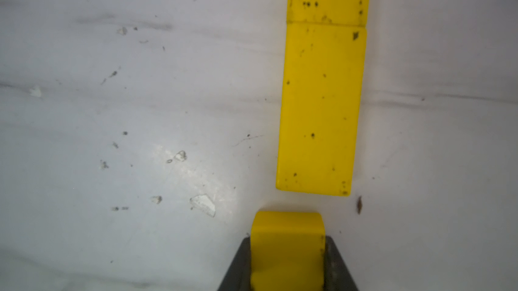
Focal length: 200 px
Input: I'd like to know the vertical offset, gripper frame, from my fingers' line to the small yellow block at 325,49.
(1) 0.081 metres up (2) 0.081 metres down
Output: (1) 0.081 metres up
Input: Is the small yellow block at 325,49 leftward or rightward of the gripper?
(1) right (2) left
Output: (1) right
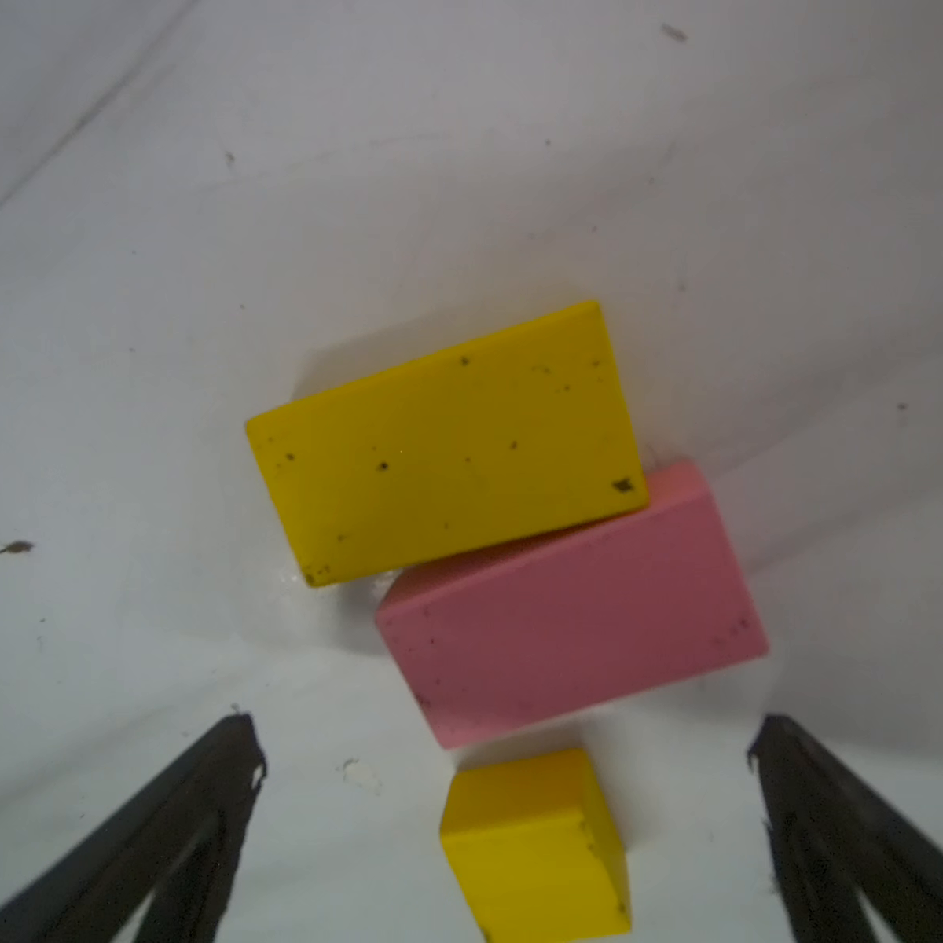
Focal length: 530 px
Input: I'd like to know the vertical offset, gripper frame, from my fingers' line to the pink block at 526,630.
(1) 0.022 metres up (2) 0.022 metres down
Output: (1) 0.022 metres up
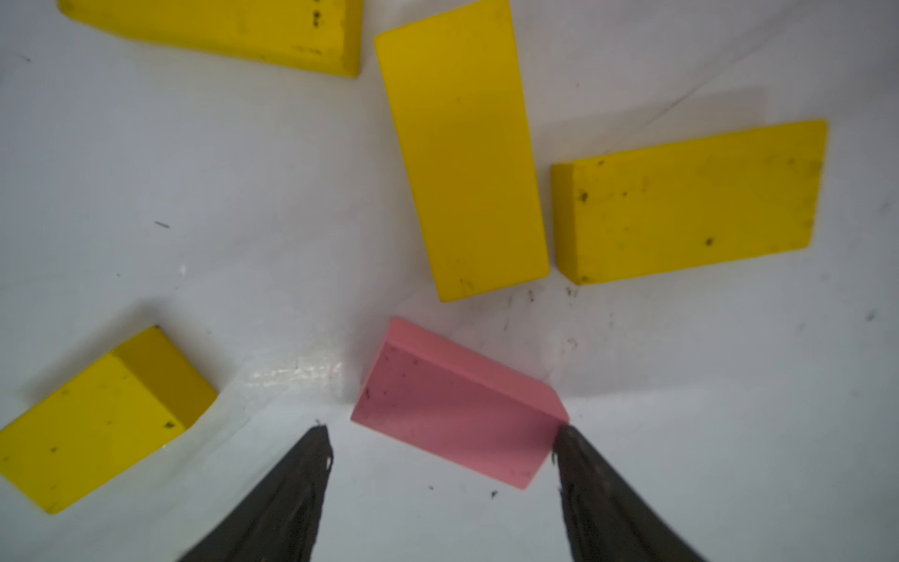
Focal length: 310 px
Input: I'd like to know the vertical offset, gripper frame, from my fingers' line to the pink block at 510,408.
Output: 0.013 metres up
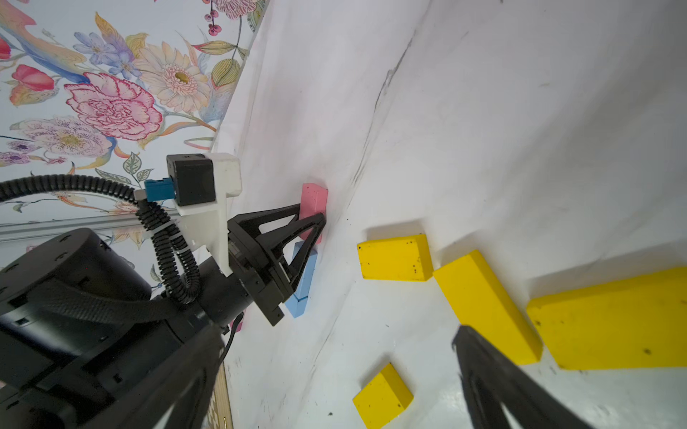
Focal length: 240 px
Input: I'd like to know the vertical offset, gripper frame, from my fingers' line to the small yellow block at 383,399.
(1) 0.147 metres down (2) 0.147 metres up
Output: (1) 0.147 metres down
